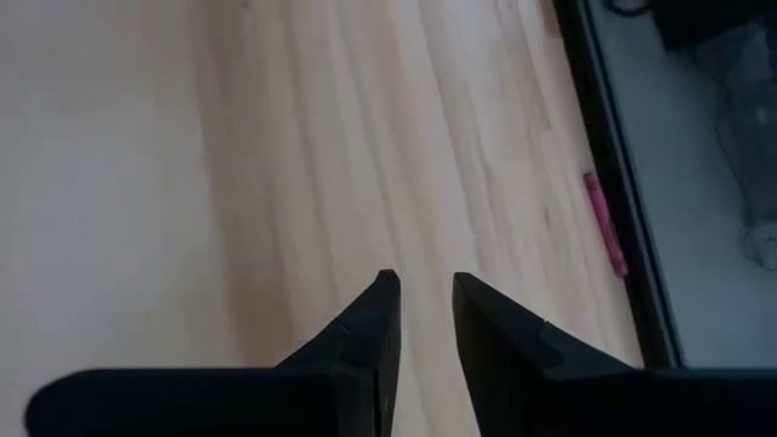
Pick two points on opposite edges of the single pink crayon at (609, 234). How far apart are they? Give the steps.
True size ≈ 8.6 cm
Edge pixels: (589, 171), (624, 278)
Apparent size = √((624 - 589)² + (278 - 171)²) = 113 px
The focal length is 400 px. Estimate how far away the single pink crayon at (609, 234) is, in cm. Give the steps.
Distance from the camera = focal length × true size / apparent size = 400 × 8.6 / 113 = 30.4 cm
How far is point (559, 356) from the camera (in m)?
0.06
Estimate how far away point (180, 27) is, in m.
0.19
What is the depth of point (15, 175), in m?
0.15
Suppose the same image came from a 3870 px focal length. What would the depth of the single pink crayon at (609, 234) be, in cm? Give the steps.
Distance from the camera = focal length × true size / apparent size = 3870 × 8.6 / 113 = 294.5 cm
